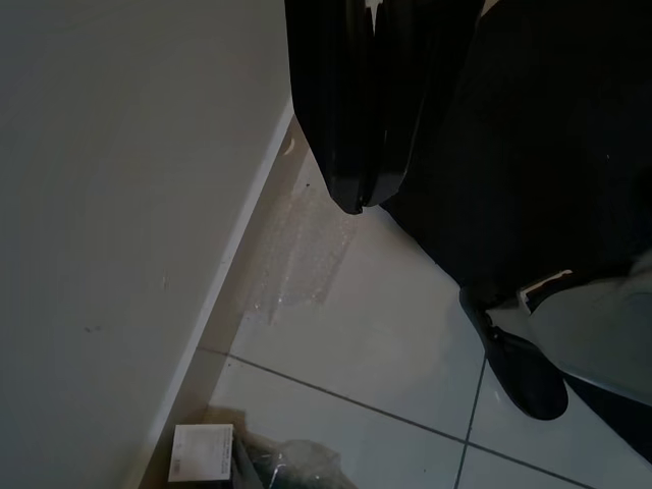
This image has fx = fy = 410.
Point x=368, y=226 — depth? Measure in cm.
66.9 centimeters
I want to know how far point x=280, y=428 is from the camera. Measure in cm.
58.9 centimeters
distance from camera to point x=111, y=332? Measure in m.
0.408 meters
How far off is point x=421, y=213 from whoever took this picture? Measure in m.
0.647 meters
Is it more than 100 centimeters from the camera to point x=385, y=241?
no
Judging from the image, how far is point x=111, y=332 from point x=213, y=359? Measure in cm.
21.6 centimeters
